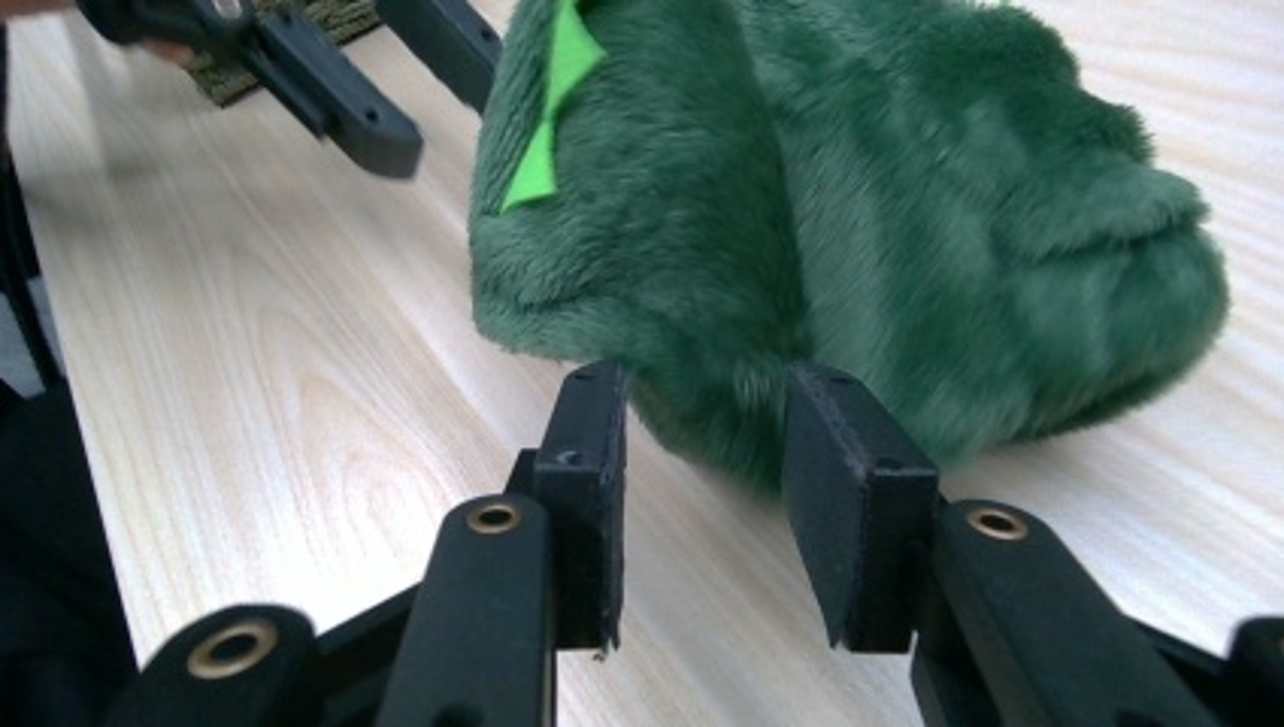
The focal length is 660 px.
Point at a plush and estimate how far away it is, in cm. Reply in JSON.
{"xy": [846, 213], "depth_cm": 13.8}
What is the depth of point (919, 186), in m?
0.136
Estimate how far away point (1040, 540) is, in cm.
6.4
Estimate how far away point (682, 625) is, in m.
0.150
